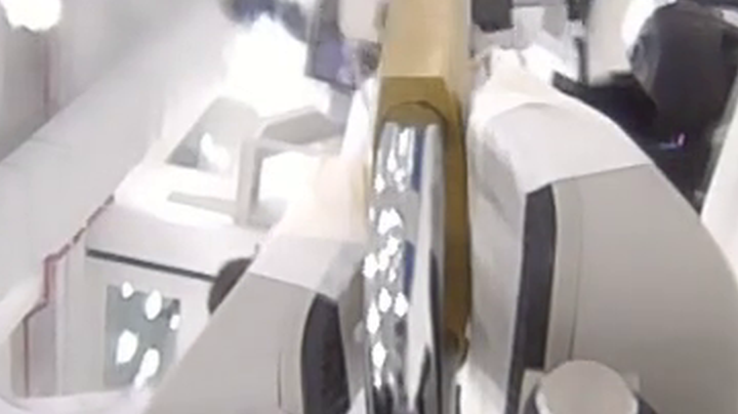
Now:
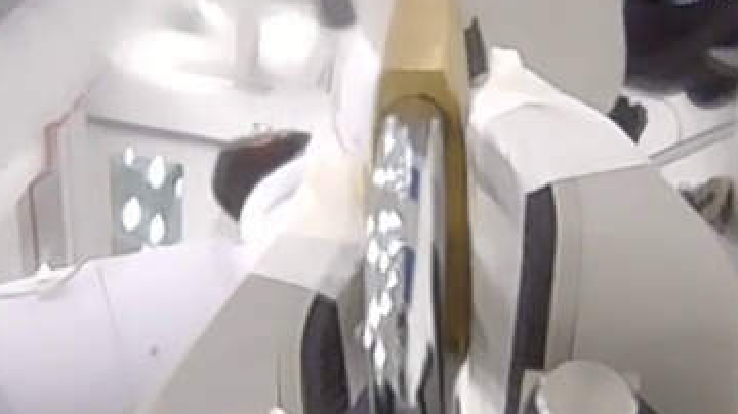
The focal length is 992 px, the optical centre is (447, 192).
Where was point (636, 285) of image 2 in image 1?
moved
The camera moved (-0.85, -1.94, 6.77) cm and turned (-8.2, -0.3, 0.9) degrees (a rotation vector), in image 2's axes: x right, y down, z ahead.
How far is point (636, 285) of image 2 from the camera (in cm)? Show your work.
In image 1: it moved, so can't triangulate
Depth by eye ≈ 9.6 cm
